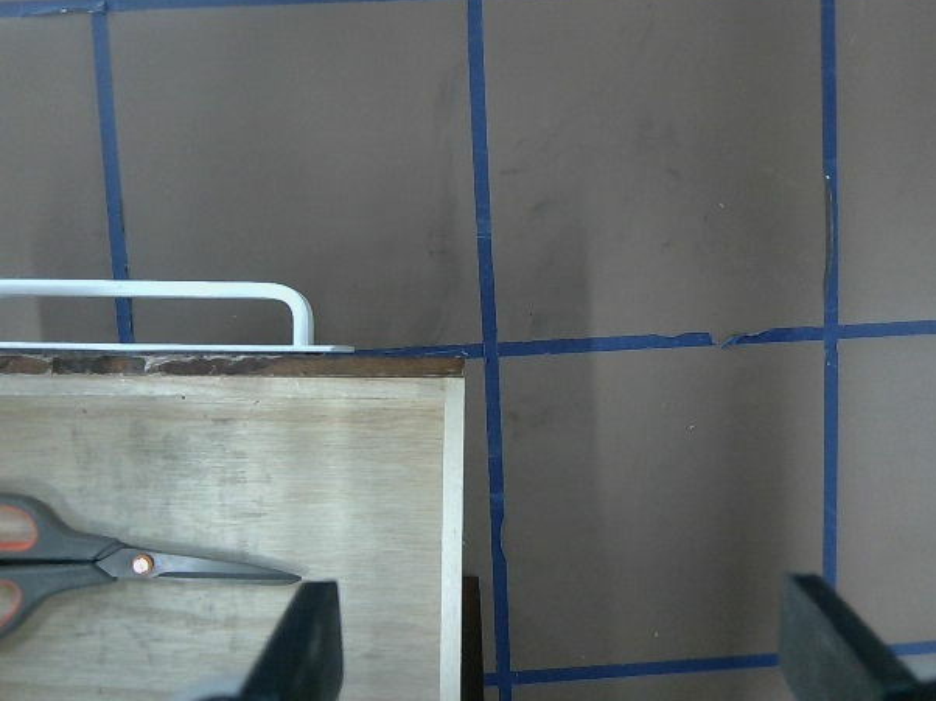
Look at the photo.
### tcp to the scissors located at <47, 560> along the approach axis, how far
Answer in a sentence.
Ignoring sideways offset, the scissors located at <47, 560> is ahead of the fingertips along the gripper's axis by 196 millimeters.

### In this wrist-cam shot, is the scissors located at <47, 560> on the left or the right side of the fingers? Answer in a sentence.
Horizontally, the scissors located at <47, 560> is offset from the gripper to the left.

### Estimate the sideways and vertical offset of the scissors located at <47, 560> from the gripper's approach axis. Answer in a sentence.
In gripper coordinates, pointing the fingers straight at the scissors located at <47, 560> calls for a shift of 242 millimeters to the left and 77 millimeters down.

